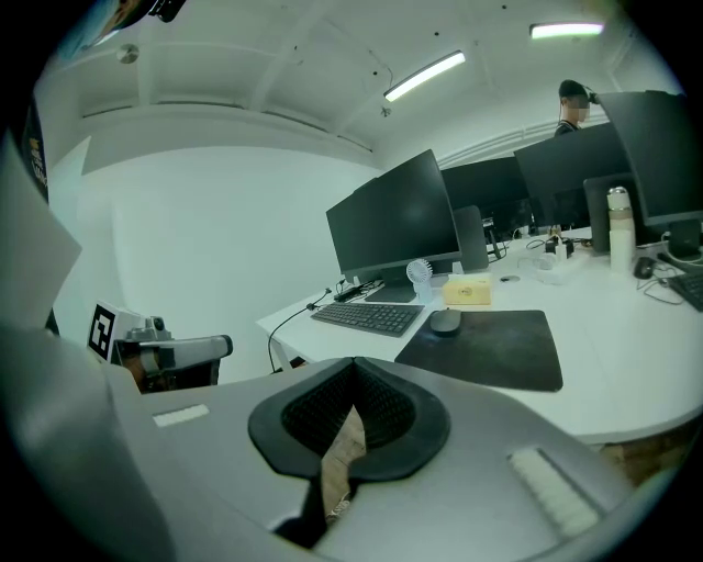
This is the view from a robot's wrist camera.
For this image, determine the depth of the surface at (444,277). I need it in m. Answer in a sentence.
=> Looking through the camera, the surface at (444,277) is about 0.62 m away.
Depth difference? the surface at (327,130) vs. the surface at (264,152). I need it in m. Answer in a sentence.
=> Taking the surface at (264,152) as the reference, the surface at (327,130) is farther away by 0.83 m.
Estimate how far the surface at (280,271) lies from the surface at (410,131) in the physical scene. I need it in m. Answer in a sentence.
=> A straight line from the surface at (410,131) to the surface at (280,271) would be 3.51 m long.
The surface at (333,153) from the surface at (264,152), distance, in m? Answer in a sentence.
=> The real-world distance between the surface at (333,153) and the surface at (264,152) is approximately 1.25 m.
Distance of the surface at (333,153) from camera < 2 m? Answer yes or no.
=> no
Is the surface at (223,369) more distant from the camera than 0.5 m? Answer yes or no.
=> yes
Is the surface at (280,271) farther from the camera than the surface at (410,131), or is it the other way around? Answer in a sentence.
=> In this photo, of the surface at (280,271) and the surface at (410,131), the more distant one is the surface at (410,131).
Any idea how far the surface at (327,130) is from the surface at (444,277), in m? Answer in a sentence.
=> The distance separating the surface at (327,130) and the surface at (444,277) is roughly 3.35 m.
